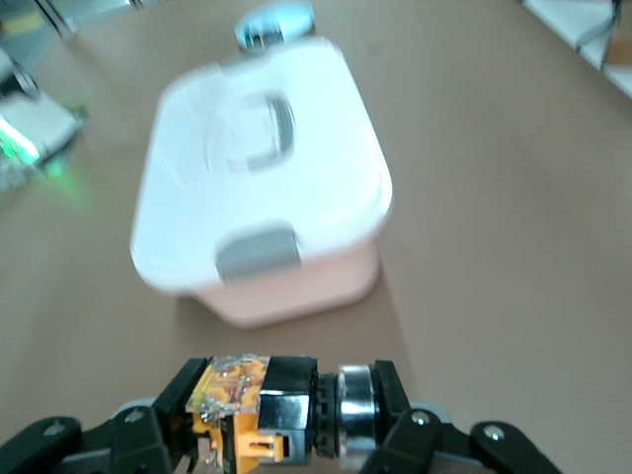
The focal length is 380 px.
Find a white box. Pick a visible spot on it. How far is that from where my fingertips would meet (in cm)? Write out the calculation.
Where the fingertips would meet: at (293, 377), depth ≈ 16.4 cm
White box: at (262, 188), depth ≈ 33.9 cm
Forward = object depth - fingertip depth = 33.9 - 16.4 = 17.5 cm
Right of the fingertips ≈ -3.9 cm
Down from the fingertips ≈ -10.4 cm
Distance = √(forward² + right² + down²) = √(17.5² + (-3.9)² + (-10.4)²) = 20.7 cm
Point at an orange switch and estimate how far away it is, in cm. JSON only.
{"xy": [259, 415], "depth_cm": 11.8}
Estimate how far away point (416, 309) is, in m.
0.400
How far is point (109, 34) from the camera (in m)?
1.093
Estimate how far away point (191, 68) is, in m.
0.844
